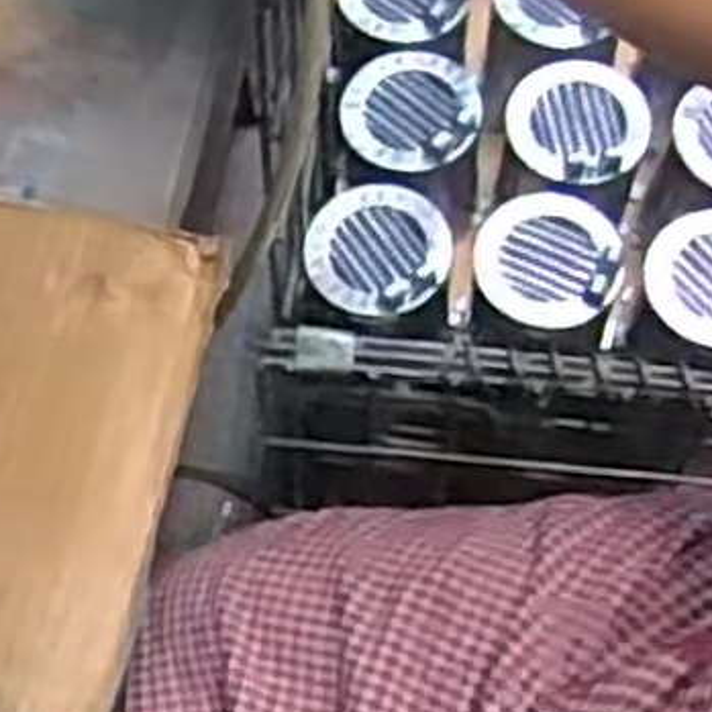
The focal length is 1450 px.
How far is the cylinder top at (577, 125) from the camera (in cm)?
87.6
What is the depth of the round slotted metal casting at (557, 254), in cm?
86.1
